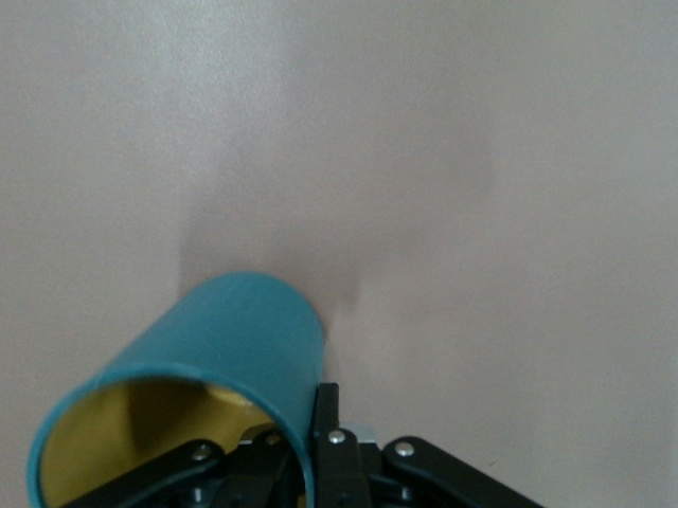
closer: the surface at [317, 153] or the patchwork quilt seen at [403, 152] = Not visible
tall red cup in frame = No
the cup seen at [238, 329] depth estimate = 14 cm
